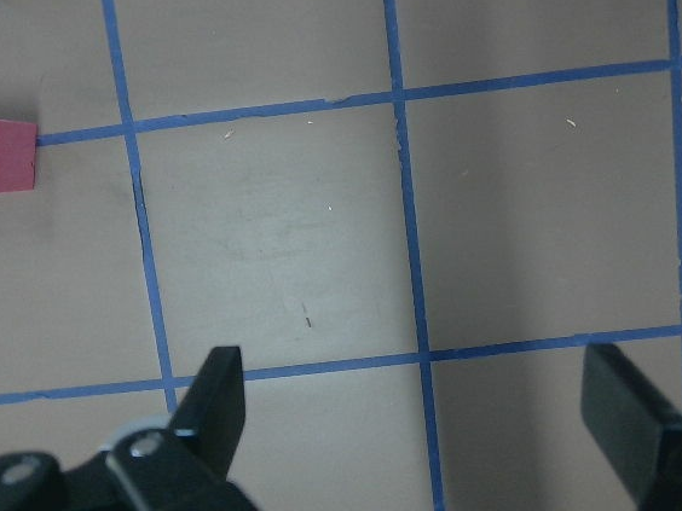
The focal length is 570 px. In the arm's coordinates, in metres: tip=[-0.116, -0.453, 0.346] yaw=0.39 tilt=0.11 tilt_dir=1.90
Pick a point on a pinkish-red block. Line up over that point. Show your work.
Pinkish-red block: pixel (5, 143)
Where the gripper would land: (391, 222)
Offset right in the image ≈ -0.316 m
Offset up in the image ≈ 0.077 m
Image right, in the arm's axes = (cos(yaw), sin(yaw)) = (cos(0.39), sin(0.39)) = (0.925, 0.380)
Image up, in the arm's axes = (-sin(yaw), cos(yaw)) = (-0.380, 0.925)
Move = offset right · image right + offset up · image up = -0.316 · (0.925, 0.380) + 0.077 · (-0.380, 0.925) = (-0.322, -0.049) m
New position = tip + move = (-0.116, -0.453) + (-0.322, -0.049) = (-0.438, -0.502) m
Length of the move = √((-0.322)² + (-0.049)²) = 0.326 m
Lined up to begin with (within 0.02 m)? 0.326 ≥ 0.02, so no
